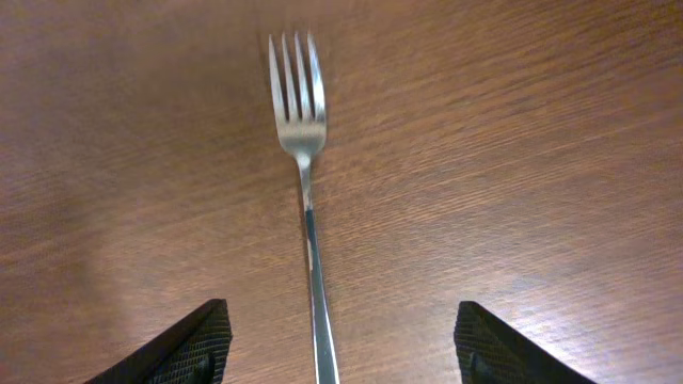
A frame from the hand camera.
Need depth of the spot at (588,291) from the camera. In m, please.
0.172
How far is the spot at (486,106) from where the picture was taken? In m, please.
0.171
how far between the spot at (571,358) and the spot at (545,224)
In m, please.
0.070
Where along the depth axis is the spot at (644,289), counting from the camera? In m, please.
0.172
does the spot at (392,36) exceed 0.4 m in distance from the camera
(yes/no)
No.
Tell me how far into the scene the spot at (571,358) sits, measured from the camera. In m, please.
0.173
